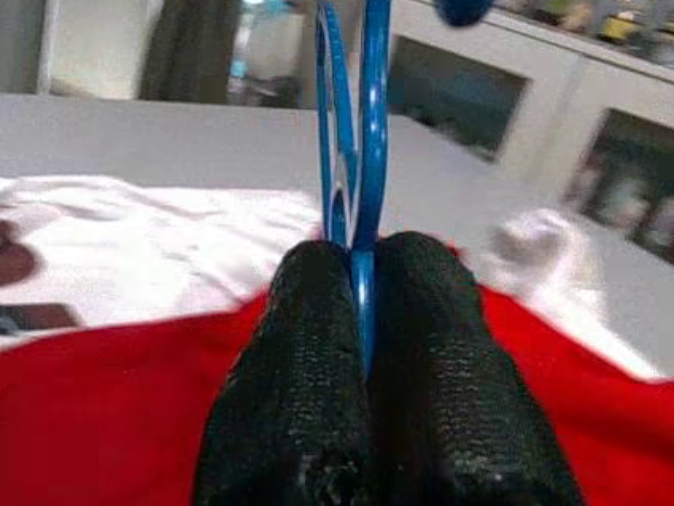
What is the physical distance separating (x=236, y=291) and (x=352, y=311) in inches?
13.13

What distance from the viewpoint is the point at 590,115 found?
3.554 feet

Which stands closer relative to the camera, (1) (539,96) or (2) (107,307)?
(2) (107,307)

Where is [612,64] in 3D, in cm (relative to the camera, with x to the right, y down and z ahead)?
(44.5, -30.6, 104.3)

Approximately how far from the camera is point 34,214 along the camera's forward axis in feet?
1.326

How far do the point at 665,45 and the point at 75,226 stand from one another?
3.255ft

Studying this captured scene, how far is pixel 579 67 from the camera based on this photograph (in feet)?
3.472

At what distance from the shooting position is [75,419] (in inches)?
10.08

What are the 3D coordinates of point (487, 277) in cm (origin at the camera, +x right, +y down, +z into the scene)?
(9.9, 1.6, 43.7)

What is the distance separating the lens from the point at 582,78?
3.489 feet

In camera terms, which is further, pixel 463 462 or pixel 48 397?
pixel 48 397

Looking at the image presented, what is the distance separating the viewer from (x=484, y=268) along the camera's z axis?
0.448 m

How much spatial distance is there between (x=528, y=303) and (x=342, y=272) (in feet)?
1.044

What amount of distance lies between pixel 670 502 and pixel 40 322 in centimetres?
28.4

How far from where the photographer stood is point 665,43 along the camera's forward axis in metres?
1.041

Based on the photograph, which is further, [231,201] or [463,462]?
[231,201]

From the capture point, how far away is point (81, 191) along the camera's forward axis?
0.438 metres
